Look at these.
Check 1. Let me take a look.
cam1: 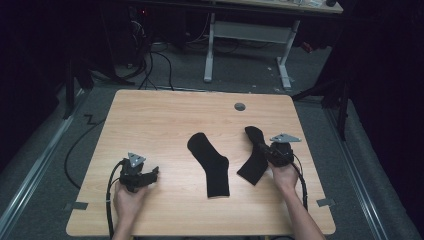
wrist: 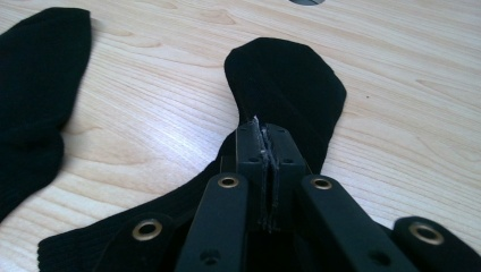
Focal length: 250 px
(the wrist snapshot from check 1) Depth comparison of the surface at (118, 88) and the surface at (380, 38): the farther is the surface at (380, 38).
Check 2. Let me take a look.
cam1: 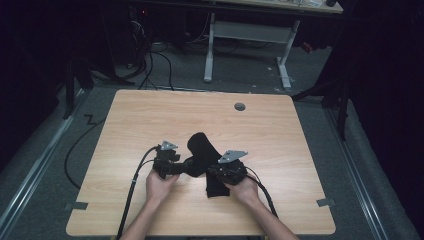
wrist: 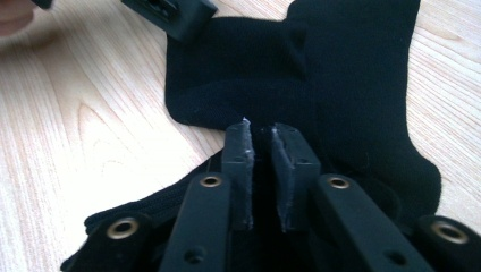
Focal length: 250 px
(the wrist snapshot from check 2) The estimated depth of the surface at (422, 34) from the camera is 6.5 inches.
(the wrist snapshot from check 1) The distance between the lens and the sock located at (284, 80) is 7.5 inches.
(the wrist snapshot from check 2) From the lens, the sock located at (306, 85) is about 5.2 inches away.
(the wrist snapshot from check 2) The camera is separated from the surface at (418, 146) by 4.9 inches.
